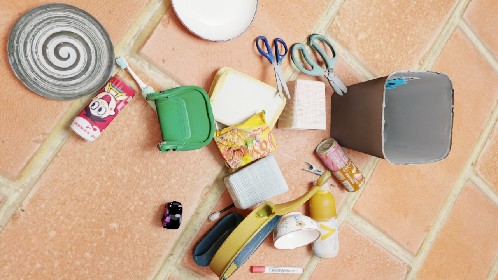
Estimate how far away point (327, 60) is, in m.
0.845
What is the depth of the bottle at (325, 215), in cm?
89.1
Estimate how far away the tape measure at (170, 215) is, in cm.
75.3
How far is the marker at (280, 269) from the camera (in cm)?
88.4
